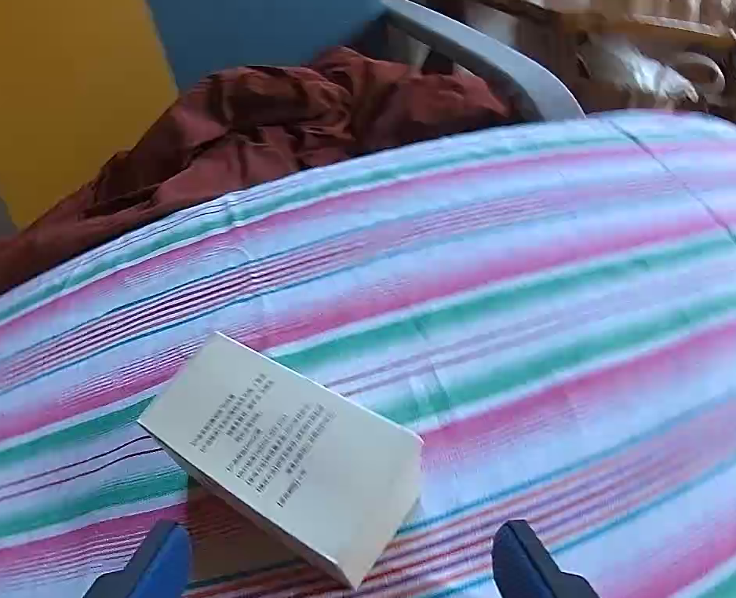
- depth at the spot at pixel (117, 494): 19.6 cm
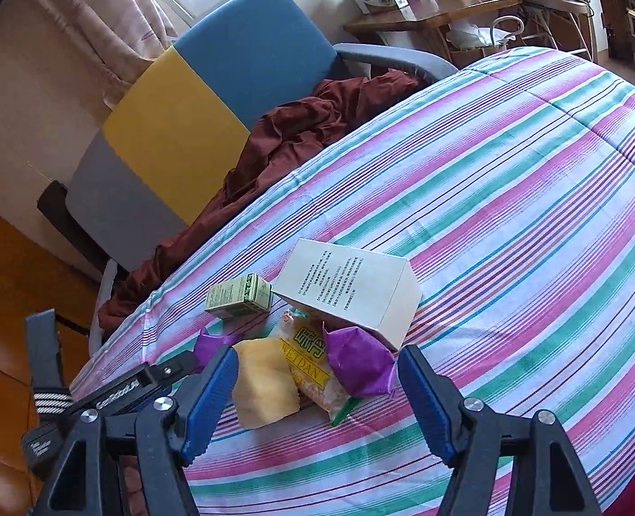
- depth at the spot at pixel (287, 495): 15.9 cm
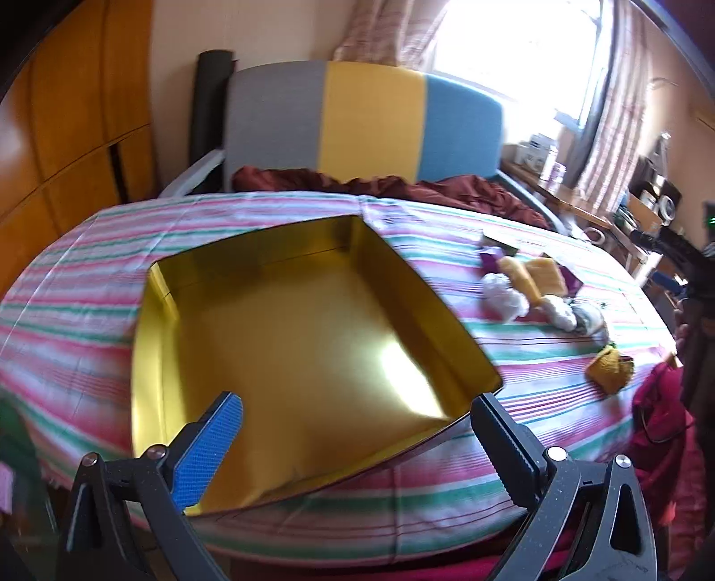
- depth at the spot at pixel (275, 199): 48.4 cm
